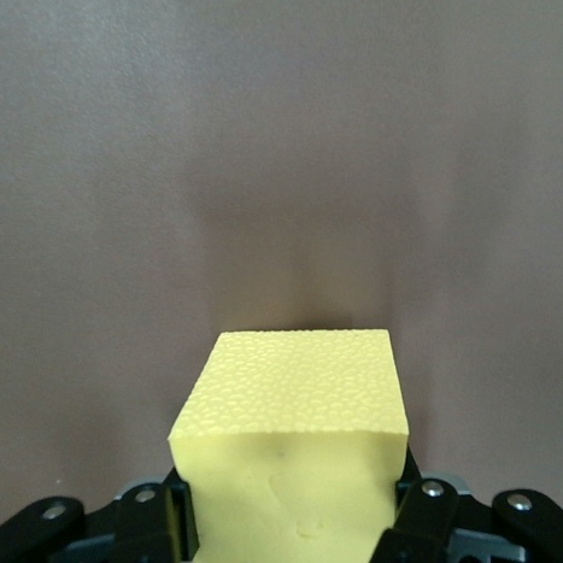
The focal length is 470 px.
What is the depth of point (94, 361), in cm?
16.7
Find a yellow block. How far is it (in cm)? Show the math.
Pixel: (287, 439)
Edges: (170, 446), (405, 446)
Span in the image = 405 - 170 = 235 px
Physical span ≈ 5.7 cm
Distance = focal length · physical span / span in the image = 470 · 5.7 / 235 = 11.4 cm
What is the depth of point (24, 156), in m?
0.14
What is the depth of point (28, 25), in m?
0.14
